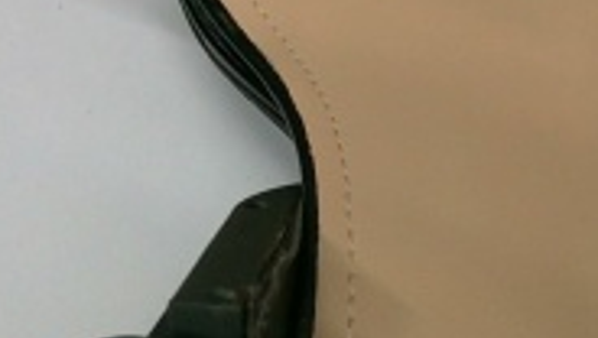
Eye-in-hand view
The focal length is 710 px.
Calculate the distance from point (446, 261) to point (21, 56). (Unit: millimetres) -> 110 millimetres
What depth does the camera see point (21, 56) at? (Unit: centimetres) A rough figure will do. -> 16 centimetres
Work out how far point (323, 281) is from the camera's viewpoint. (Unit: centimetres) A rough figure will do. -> 8 centimetres
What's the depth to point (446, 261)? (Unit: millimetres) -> 81 millimetres
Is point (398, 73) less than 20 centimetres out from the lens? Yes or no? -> yes
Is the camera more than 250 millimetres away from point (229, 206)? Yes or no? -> no
